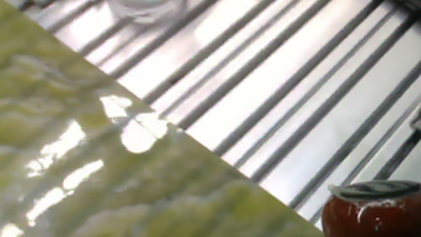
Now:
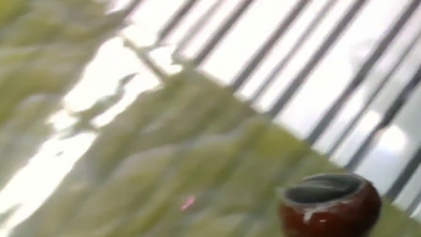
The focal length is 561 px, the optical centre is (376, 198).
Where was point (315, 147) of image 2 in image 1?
[299, 212]
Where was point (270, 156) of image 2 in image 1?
[250, 220]
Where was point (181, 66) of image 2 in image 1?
[165, 129]
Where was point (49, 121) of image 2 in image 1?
[12, 173]
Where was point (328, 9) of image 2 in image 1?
[314, 89]
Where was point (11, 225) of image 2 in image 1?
out of view
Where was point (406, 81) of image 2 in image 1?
[391, 156]
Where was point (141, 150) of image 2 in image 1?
[111, 207]
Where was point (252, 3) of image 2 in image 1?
[240, 78]
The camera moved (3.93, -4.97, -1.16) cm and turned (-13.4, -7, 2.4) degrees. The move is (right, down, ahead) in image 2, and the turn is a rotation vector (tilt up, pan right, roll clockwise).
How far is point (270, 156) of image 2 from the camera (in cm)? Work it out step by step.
Same point in image 1: (250, 220)
Lens distortion: small
With the camera's turn undone = (250, 220) rotated by (13.4, 7, -2.4) degrees = (317, 92)
Shift in y = 92 - 156 = -64 px
Pixels from centre = 92 - 198 = -106 px
Depth = (focal length * move down - pixels from centre * move ahead) / shift = (561 * (-4.97) - (-106) * (-1.16)) / (-64) = (-2788.17 - 122.96) / (-64) = -2911.13 / (-64) = 45.5 cm
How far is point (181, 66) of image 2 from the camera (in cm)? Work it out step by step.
Same point in image 1: (165, 129)
Lens distortion: small
With the camera's turn undone = (165, 129) rotated by (13.4, 7, -2.4) degrees = (226, 3)
Shift in y = 3 - 66 = -63 px
Pixels from centre = 3 - 198 = -195 px
Depth = (focal length * move down - pixels from centre * move ahead) / shift = (561 * (-4.97) - (-195) * (-1.16)) / (-63) = (-2788.17 - 226.2) / (-63) = -3014.37 / (-63) = 47.8 cm
